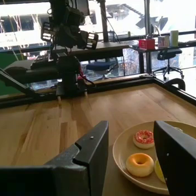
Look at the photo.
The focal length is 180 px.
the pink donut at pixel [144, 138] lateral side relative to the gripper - Right
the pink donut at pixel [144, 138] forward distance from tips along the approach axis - 22.6 cm
